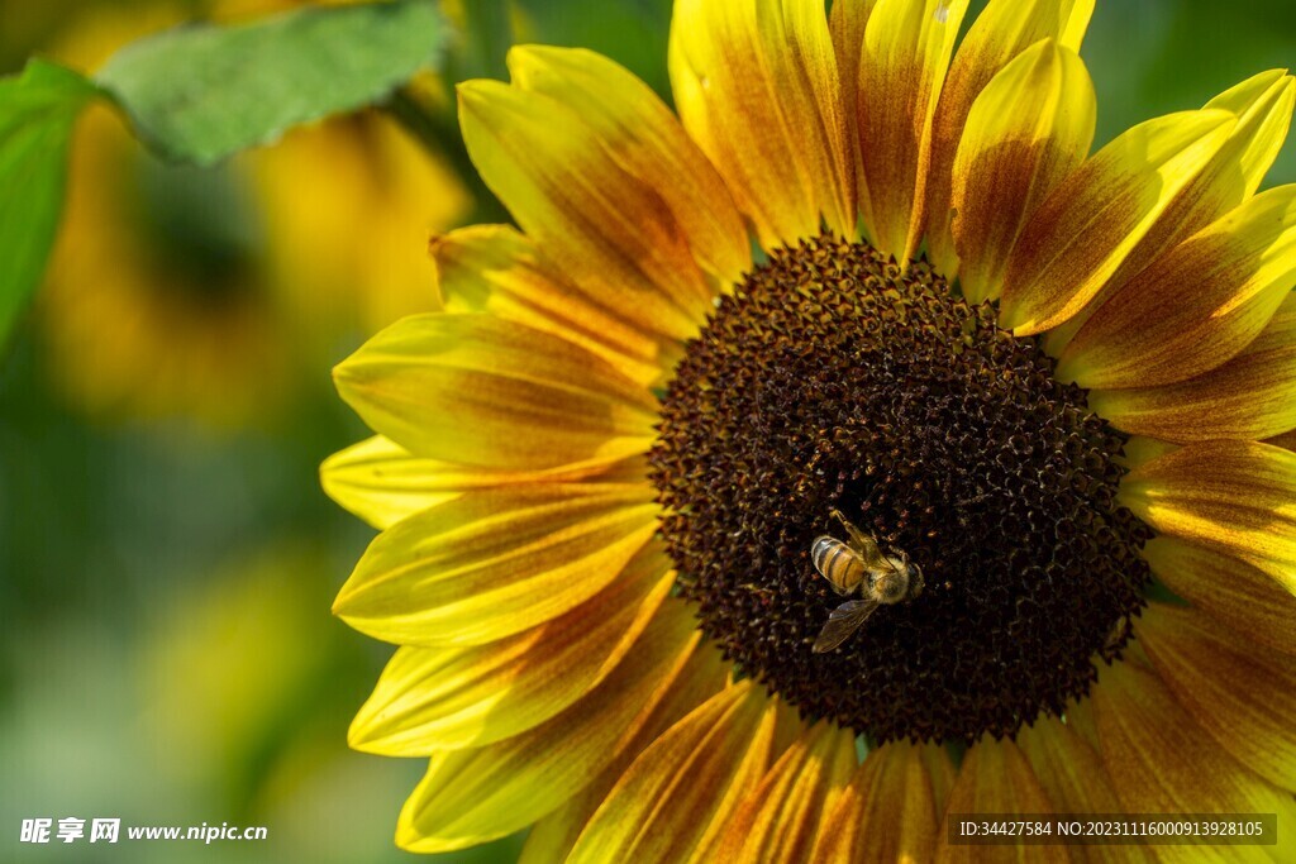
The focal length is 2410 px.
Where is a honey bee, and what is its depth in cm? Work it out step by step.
Position in the image: (861, 578)
Edges: (829, 650), (876, 540)
Span in the image = sqrt((876 - 829)^2 + (650 - 540)^2) = 120 px
Real span: about 1.4 cm
Distance from the camera = focal length * real span / span in the image = 2410 * 1.4 / 120 = 28.1 cm
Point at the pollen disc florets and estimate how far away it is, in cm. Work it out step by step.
Position in the image: (908, 482)
Edges: (716, 311), (1082, 692)
Span in the image = sqrt((1082 - 716)^2 + (692 - 311)^2) = 528 px
Real span: about 6.3 cm
Distance from the camera = focal length * real span / span in the image = 2410 * 6.3 / 528 = 28.8 cm
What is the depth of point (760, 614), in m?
0.295
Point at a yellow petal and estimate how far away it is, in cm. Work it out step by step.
Position in the image: (494, 563)
Edges: (333, 610), (654, 515)
Span in the image = sqrt((654 - 333)^2 + (610 - 515)^2) = 335 px
Real span: about 4.2 cm
Distance from the camera = focal length * real span / span in the image = 2410 * 4.2 / 335 = 30.2 cm
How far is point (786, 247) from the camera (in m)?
0.301
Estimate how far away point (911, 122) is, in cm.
28.1
